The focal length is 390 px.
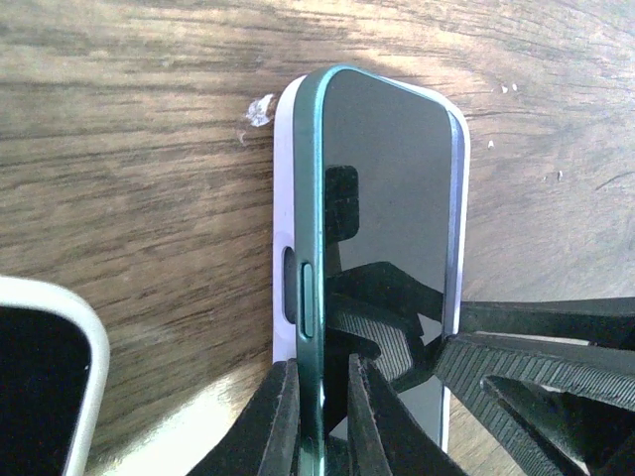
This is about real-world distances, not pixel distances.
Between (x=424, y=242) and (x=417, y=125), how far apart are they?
3.4 centimetres

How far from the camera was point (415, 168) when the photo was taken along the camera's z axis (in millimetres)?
110

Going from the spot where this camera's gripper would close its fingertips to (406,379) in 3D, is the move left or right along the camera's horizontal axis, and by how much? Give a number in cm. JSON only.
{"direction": "right", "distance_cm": 2.5}

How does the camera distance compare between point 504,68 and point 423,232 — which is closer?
point 423,232

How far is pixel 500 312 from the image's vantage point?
5.59 inches

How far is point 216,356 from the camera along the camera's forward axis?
0.327ft

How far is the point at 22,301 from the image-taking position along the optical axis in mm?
64

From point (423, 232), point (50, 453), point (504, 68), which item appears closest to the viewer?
point (50, 453)

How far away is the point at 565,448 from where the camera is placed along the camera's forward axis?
5.27 inches

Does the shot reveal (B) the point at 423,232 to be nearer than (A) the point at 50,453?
No

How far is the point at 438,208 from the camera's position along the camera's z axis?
0.121 meters

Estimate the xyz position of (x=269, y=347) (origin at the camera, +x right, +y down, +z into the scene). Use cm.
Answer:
(-1.5, 3.0, 10.9)

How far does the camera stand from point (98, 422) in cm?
8.4

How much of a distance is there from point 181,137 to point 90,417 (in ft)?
0.197

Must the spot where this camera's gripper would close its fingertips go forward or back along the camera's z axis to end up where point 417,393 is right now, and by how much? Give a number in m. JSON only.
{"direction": "forward", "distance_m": 0.026}

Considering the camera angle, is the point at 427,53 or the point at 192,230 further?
the point at 427,53

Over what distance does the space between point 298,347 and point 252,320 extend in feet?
0.062

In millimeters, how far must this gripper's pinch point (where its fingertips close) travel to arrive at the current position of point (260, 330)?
23

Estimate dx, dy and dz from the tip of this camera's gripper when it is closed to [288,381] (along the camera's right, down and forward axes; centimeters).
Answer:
(-0.7, -0.6, -1.7)

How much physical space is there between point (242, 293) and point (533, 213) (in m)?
0.158

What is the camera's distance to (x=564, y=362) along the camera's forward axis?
0.107 meters

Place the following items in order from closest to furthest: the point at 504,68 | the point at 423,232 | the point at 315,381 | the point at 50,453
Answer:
the point at 50,453 < the point at 315,381 < the point at 423,232 < the point at 504,68

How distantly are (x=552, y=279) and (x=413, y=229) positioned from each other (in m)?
0.147

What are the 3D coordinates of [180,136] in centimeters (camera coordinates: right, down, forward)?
(-3.2, -2.4, 8.8)

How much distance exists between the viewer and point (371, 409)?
6.6 centimetres

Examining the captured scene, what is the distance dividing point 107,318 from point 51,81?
0.048 meters

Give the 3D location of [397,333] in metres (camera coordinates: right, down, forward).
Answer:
(0.022, 0.027, 0.112)
